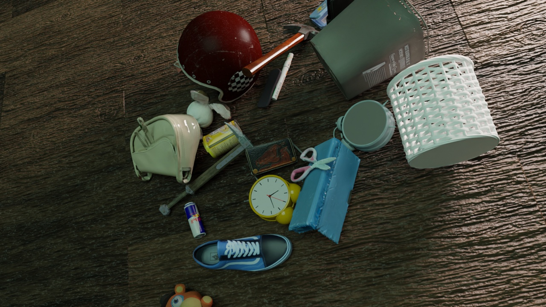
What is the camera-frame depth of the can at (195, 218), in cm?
103.1
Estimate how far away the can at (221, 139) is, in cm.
106.4
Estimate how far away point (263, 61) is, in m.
1.02
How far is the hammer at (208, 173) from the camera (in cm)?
104.3
